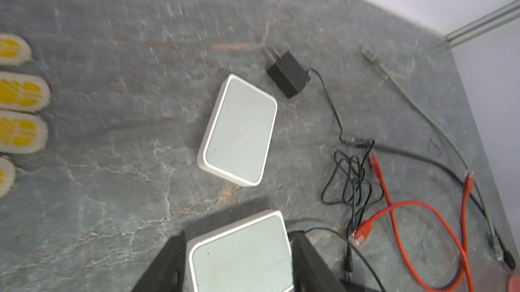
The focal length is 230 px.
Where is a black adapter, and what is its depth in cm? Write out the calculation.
Location: (286, 72)
Edge pixels: (274, 57), (301, 90)
Span in pixels = √((301 − 274)² + (90 − 57)²) = 43 px
Actual span ≈ 5.3 cm
Distance from the camera = focal length × actual span / span in pixels = 230 × 5.3 / 43 = 28.3 cm
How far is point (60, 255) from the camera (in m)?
0.179
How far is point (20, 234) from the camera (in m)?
0.173
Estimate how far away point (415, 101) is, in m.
0.466
